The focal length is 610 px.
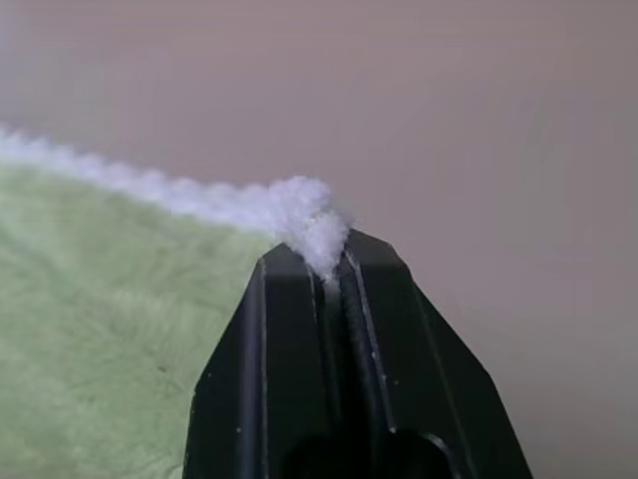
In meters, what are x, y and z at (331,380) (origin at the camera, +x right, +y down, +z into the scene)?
(0.001, 0.016, 0.069)

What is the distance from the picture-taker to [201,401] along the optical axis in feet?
0.212

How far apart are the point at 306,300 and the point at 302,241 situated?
17 millimetres

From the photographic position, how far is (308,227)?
0.090 metres

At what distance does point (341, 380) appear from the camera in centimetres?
7.1

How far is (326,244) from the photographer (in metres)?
0.085

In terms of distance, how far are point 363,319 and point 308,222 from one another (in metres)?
0.024

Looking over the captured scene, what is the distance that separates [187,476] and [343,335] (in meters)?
0.026

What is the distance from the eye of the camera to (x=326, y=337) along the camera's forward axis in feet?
0.244

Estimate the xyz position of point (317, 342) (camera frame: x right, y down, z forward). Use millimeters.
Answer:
(0, 11, 67)

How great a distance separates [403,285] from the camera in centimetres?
7.6

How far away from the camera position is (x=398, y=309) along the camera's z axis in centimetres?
7.2

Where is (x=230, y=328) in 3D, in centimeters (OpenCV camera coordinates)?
(-1.1, 1.1, 7.3)

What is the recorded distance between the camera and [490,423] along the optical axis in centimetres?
6.4

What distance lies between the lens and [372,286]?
7.5cm
